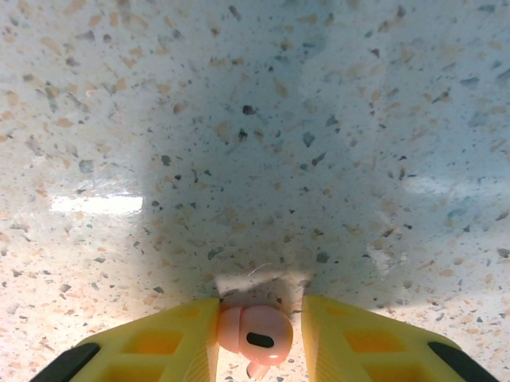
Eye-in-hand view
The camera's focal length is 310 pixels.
i wonder if the pink earbud is wider than 0.037 metres
Write 1 for yes and 0 for no. 0
what is distance of the pink earbud to the camera
Measure in m. Around 0.083 metres
